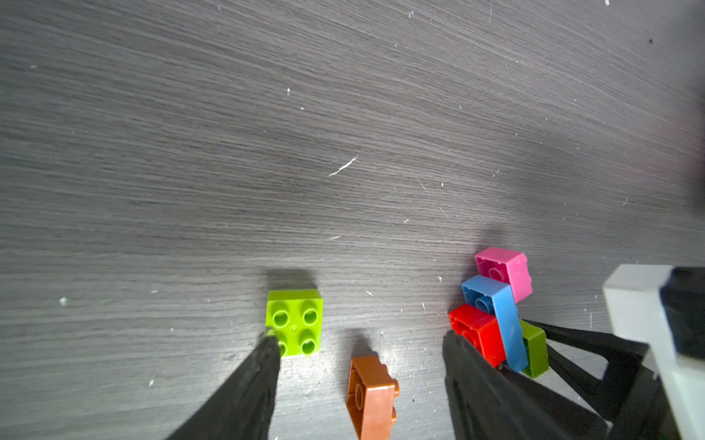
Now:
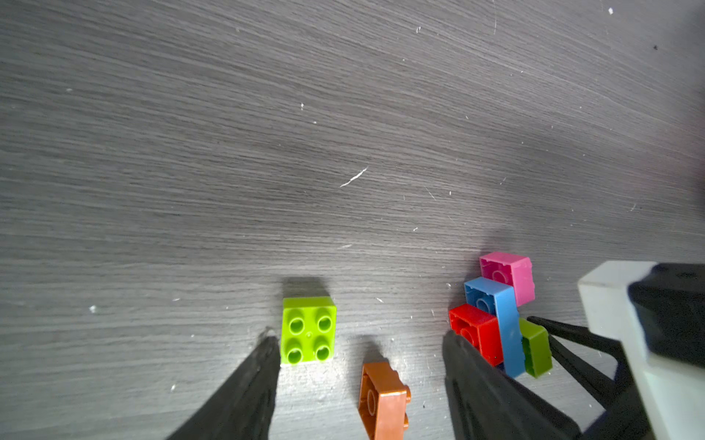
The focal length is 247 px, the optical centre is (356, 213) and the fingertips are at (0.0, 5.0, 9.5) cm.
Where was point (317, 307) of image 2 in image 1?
[303, 300]
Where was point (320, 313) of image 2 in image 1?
[305, 306]
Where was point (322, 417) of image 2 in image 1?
[309, 411]
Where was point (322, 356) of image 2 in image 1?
[307, 350]
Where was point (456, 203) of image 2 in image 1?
[448, 195]
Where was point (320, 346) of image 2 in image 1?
[306, 339]
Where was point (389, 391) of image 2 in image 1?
[377, 385]
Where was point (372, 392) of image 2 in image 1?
[359, 386]
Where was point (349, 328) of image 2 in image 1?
[337, 321]
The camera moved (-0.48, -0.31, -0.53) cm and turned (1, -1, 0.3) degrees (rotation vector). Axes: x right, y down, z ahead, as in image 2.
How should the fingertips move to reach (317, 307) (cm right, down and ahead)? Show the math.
Match in image 1: (303, 300)
Lens distortion: small
Corrected for the turn = (303, 300) rotated by (-1, 1, -0.3) degrees = (308, 305)
Parallax in x = 308 - 317 = -9 px, too small to triangulate
Depth by eye: about 14.3 cm
Right of the camera: about -2.3 cm
Down from the camera: about 5.1 cm
From the fingertips = (right, down, depth) - fingertips = (-2.3, 5.1, 14.3) - (0.0, 5.0, 9.5) = (-2.3, 0.1, 4.8) cm
Would the fingertips close on that exact spot? no
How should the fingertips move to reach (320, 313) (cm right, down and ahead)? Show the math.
Match in image 1: (305, 306)
Lens distortion: small
Corrected for the turn = (305, 306) rotated by (-1, 1, -0.3) degrees = (310, 311)
Parallax in x = 310 - 320 = -10 px
Pixels from centre = 310 - 356 = -46 px
Depth = (focal length * move right - pixels from centre * move ahead) / parallax = (247 * (-0.48) - (-46) * (-0.53)) / (-10) = (-118.56 - 24.38) / (-10) = -142.94 / (-10) = 14.3 cm
Right of the camera: about -2.1 cm
Down from the camera: about 5.5 cm
From the fingertips = (right, down, depth) - fingertips = (-2.1, 5.5, 14.3) - (0.0, 5.0, 9.5) = (-2.1, 0.5, 4.8) cm
Would the fingertips close on that exact spot? no
